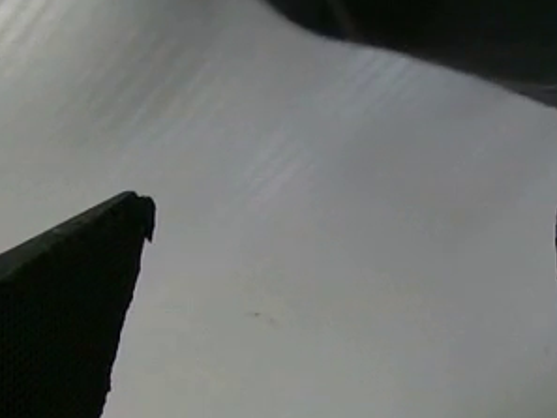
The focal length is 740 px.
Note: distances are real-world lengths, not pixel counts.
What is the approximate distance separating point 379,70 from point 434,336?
0.403 feet

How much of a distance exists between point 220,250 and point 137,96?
0.062 m

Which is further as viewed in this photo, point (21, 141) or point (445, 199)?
point (445, 199)

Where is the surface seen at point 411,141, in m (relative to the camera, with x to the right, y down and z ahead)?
(0.044, -0.022, 0.238)

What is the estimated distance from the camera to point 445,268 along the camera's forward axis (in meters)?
0.275

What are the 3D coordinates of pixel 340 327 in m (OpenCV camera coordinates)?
(0.024, 0.044, 0.286)

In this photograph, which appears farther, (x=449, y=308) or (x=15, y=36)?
(x=449, y=308)

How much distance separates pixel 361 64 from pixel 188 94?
52 millimetres

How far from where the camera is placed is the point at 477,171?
9.82 inches

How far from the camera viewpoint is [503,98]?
9.18 inches

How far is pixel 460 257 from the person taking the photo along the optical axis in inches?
10.73

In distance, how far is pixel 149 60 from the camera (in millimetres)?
212

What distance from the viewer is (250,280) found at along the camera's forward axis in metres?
0.265

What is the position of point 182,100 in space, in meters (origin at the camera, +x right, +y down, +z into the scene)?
(-0.028, -0.032, 0.220)

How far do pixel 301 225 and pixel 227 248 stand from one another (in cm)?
2.5

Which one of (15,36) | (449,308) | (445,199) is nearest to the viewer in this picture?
(15,36)

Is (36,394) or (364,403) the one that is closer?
(36,394)

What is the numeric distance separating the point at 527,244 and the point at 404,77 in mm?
91

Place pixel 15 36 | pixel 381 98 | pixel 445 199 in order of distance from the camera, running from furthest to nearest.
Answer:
1. pixel 445 199
2. pixel 381 98
3. pixel 15 36

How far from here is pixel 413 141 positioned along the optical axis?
0.238m

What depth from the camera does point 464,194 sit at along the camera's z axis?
0.254 meters

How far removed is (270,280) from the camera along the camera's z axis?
0.266m

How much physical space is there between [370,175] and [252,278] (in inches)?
2.22
